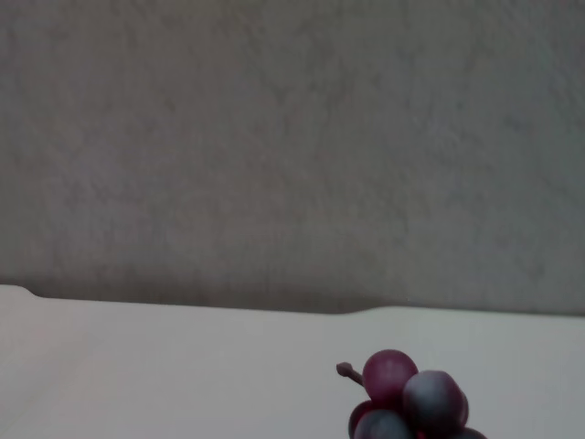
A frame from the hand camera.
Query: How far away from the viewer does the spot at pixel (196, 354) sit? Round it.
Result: 46 cm
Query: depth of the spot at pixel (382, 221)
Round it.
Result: 49 cm
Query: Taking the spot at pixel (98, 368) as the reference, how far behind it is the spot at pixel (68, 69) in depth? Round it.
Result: 7 cm
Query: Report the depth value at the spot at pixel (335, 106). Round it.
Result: 47 cm
